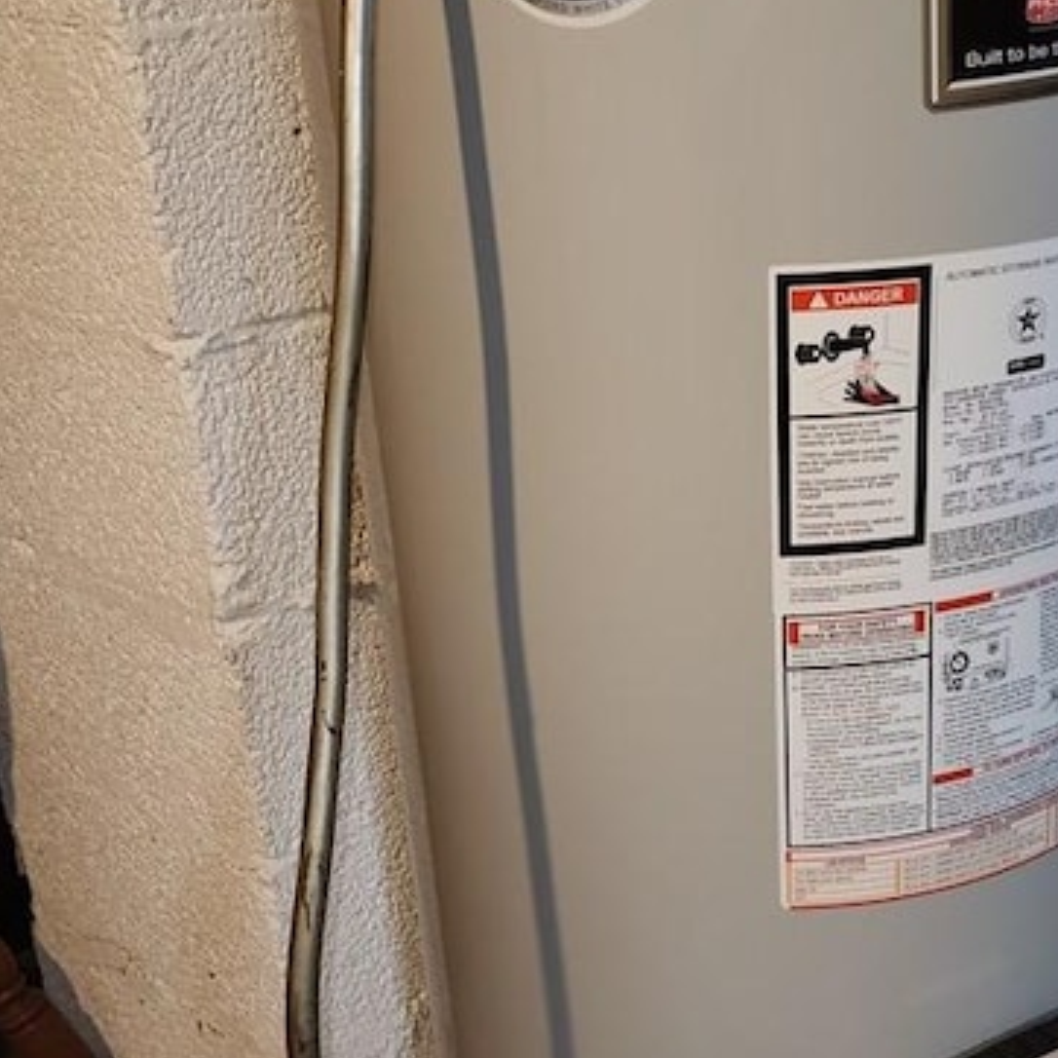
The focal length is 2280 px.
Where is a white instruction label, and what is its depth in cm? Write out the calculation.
Location: (965, 553)
Edge pixels: (913, 892), (1024, 244)
Apparent span = √((1024 - 913)² + (892 - 244)²) = 657 px
Actual span ≈ 36.0 cm
Distance = focal length × actual span / apparent span = 2280 × 36.0 / 657 = 124.9 cm
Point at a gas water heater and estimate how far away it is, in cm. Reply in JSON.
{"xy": [781, 431], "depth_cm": 118.6}
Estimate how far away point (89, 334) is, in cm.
144.7
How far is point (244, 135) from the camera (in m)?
1.38
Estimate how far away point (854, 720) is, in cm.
124.8
